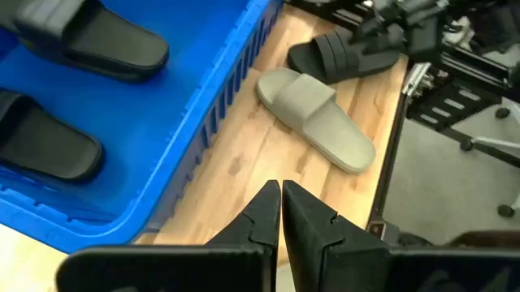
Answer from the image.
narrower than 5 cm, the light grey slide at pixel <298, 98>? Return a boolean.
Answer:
false
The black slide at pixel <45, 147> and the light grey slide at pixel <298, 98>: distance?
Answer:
40.7 cm
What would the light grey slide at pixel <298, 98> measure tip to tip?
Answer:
25.3 cm
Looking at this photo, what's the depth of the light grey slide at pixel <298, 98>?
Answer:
45.4 cm
